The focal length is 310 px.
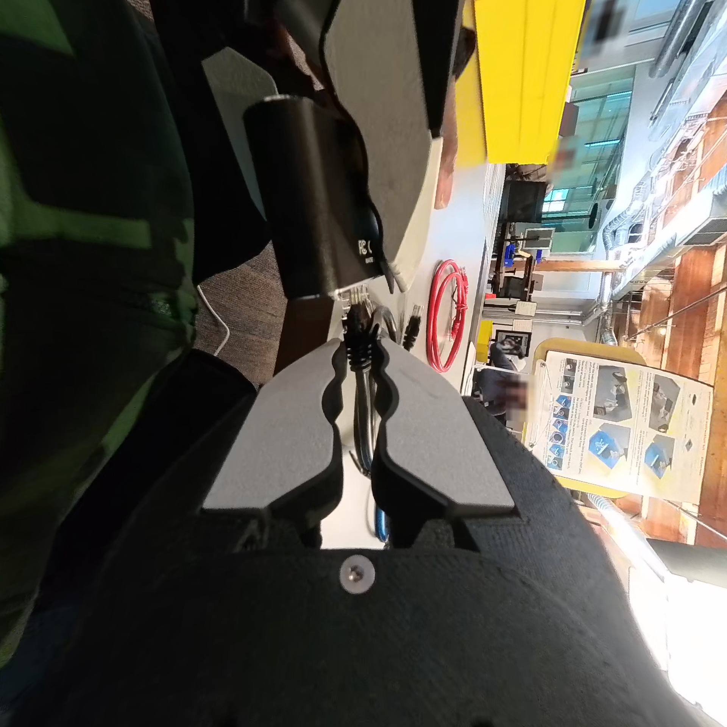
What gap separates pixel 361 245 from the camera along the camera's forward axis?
10.8 centimetres

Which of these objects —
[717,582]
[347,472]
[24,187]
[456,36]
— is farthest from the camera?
[717,582]

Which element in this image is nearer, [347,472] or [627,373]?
[347,472]

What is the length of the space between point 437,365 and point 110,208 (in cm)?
32.4

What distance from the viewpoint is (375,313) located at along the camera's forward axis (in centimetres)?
14.5

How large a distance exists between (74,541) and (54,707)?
0.719ft

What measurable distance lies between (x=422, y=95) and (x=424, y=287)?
233 mm

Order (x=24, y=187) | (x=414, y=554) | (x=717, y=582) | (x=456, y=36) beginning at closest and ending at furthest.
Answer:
(x=414, y=554) < (x=456, y=36) < (x=24, y=187) < (x=717, y=582)

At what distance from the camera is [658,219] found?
4.973 m

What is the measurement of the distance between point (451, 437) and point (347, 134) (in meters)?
0.098

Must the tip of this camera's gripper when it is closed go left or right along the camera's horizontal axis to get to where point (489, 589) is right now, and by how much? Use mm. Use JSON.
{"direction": "right", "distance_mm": 21}

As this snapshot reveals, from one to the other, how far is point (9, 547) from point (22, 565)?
0.012 metres

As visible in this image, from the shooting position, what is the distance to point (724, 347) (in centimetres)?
344.1

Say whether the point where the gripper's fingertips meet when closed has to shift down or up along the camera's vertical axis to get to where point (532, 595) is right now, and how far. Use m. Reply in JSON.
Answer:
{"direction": "down", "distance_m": 0.045}

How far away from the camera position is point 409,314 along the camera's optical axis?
286mm

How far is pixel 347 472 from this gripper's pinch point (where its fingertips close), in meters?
0.108

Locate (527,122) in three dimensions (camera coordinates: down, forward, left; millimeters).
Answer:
(-354, 448, -240)

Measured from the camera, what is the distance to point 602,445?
0.682 metres

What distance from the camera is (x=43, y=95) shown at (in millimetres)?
115

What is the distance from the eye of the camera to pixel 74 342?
0.452 ft

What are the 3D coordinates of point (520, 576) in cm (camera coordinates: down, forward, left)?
(3.5, 5.0, -2.5)

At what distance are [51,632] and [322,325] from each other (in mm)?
255

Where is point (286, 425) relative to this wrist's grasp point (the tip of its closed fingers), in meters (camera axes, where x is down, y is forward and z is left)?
(0.026, -0.060, 0.020)

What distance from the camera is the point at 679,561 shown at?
630mm

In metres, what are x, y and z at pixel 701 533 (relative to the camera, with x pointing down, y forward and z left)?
(1.874, 3.366, -3.726)
